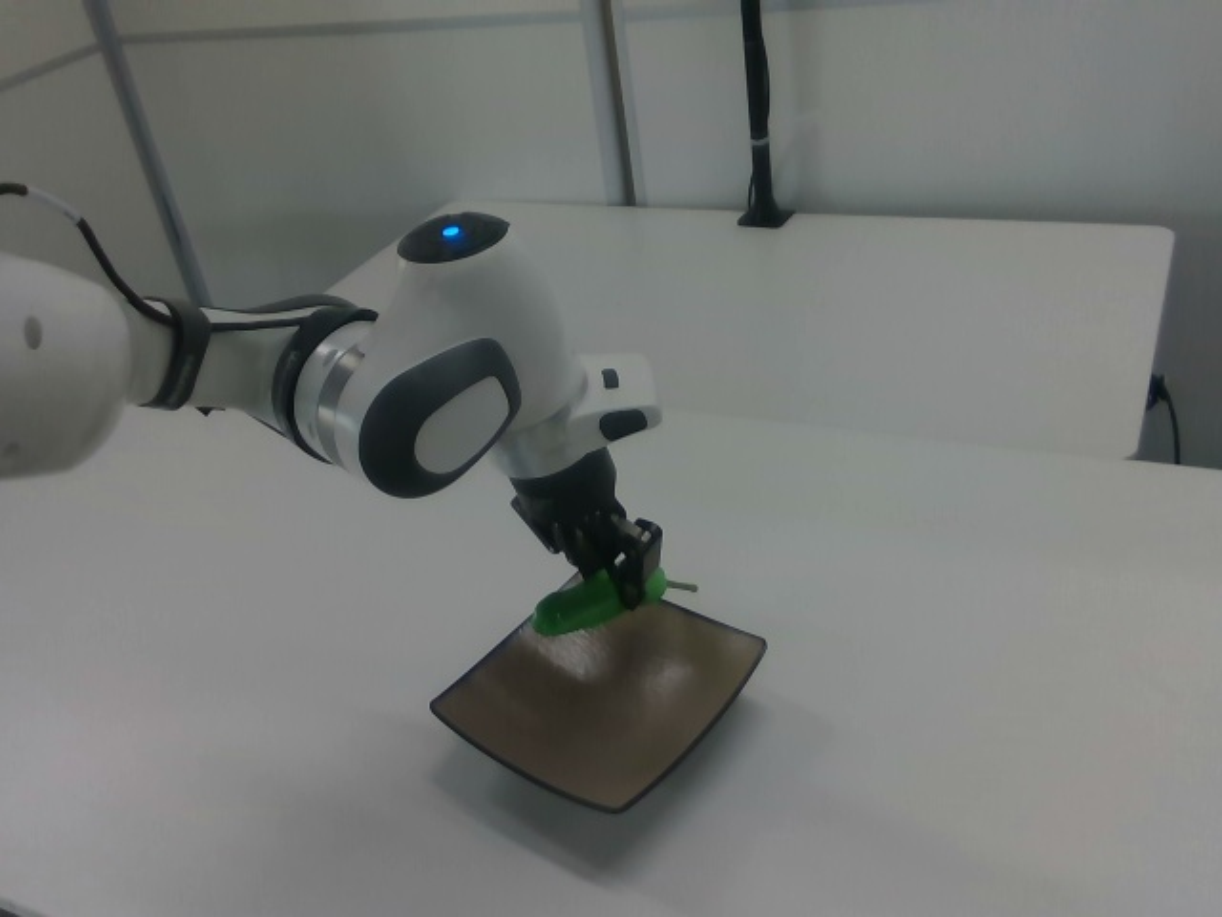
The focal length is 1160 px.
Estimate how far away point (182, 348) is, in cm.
68.4
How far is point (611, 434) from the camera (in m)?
0.789
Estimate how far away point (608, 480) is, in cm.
83.6
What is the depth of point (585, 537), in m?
0.859
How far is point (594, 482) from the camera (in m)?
0.823
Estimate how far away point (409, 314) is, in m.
0.687
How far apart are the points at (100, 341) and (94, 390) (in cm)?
2.3
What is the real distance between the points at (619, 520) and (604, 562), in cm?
4.3
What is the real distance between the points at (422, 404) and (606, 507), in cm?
20.7
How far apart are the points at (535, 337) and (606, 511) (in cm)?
16.6
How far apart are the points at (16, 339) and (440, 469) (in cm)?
25.5
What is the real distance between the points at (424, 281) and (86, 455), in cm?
21.7
